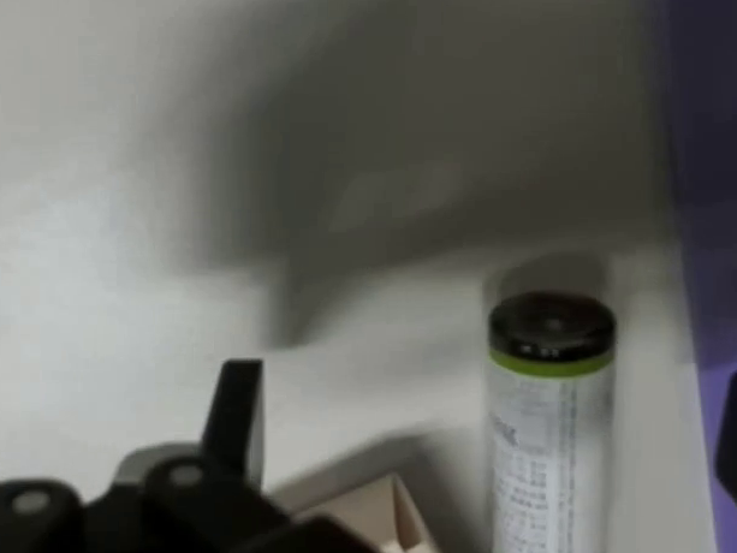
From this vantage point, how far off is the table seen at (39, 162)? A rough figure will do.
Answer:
17 cm
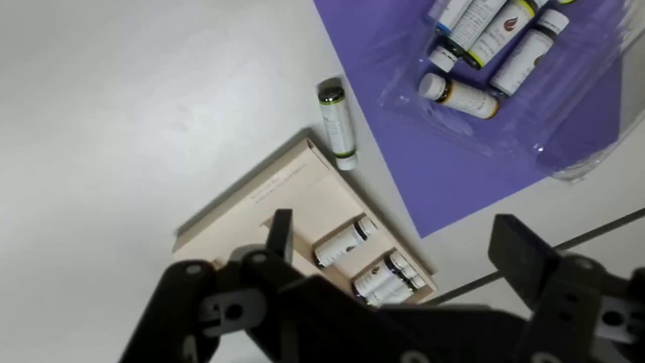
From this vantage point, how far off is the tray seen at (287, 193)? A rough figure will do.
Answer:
36 cm
